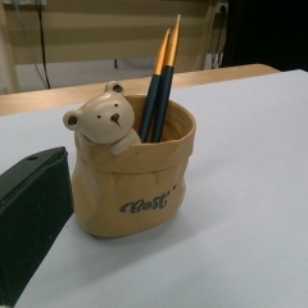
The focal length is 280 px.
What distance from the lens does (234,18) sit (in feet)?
4.595

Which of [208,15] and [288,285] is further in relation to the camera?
[208,15]

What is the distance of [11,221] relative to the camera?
6.5cm

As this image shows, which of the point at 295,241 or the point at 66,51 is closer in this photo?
the point at 295,241

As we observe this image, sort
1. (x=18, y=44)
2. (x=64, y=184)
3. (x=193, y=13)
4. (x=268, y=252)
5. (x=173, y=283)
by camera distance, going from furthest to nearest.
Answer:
1. (x=193, y=13)
2. (x=18, y=44)
3. (x=268, y=252)
4. (x=173, y=283)
5. (x=64, y=184)

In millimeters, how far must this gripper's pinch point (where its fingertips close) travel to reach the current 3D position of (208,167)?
166

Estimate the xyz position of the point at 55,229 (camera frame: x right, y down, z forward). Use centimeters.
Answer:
(-2.9, 2.2, 8.6)

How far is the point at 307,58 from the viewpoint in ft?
3.524

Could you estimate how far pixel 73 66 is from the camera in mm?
2382

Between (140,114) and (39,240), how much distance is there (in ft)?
0.476

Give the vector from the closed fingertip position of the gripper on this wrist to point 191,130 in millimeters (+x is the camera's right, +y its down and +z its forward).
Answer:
(4, -17, 65)

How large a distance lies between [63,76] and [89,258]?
221.3 centimetres

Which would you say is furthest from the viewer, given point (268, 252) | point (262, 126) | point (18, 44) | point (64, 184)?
point (18, 44)

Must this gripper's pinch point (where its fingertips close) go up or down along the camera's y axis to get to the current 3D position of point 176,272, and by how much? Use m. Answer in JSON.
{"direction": "down", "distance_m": 0.075}

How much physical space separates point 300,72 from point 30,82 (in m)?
1.863

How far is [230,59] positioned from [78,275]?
153.5 centimetres

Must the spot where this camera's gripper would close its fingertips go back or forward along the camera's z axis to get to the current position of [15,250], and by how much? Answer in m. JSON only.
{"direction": "back", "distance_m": 0.043}

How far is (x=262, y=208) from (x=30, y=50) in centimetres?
146.0

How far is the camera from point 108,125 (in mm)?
139

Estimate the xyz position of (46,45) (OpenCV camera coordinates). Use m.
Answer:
(-0.526, -0.537, 1.427)

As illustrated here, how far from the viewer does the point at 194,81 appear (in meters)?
0.520

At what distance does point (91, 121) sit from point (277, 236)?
16.4cm

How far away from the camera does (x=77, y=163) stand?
0.595ft

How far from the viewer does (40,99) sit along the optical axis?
40.4 centimetres

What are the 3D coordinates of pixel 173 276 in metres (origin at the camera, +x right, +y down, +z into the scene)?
(0.013, 0.078, 0.177)

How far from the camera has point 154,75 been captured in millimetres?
204

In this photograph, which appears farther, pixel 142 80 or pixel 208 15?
pixel 208 15
